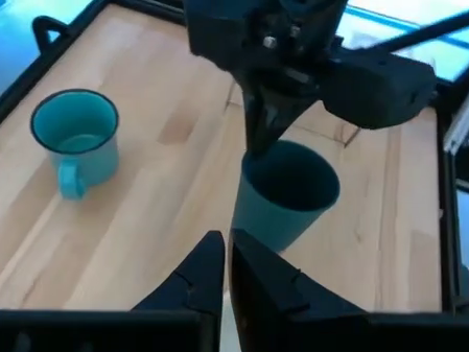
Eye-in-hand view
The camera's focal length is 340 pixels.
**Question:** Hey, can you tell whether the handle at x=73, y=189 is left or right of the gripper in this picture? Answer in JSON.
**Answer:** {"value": "left"}

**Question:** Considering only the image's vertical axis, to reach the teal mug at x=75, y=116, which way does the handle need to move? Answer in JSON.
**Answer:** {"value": "up"}

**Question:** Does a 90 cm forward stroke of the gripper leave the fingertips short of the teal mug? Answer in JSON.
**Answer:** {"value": false}

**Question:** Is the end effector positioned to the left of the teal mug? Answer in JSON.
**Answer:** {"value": false}

